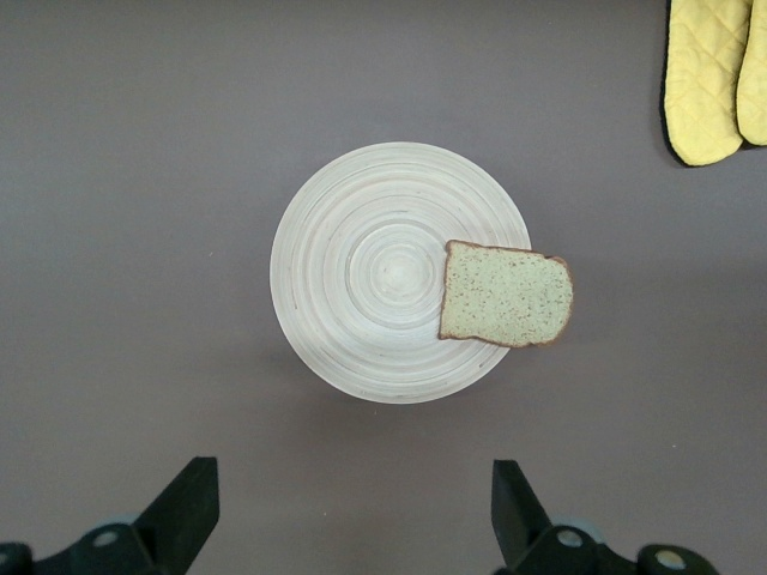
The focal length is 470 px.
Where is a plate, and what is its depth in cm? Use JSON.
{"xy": [366, 230], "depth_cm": 54.6}
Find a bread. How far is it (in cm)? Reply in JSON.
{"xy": [507, 298], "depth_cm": 51.6}
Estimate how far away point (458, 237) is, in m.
0.54
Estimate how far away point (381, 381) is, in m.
0.55
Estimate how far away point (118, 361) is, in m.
0.56
